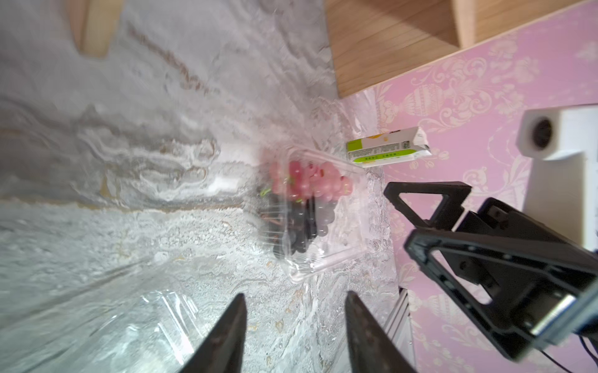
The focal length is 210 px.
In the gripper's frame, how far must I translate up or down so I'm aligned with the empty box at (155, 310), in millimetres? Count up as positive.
-72

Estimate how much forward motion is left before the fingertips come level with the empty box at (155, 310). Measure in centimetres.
4.4

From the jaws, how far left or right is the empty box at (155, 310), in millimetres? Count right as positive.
-113

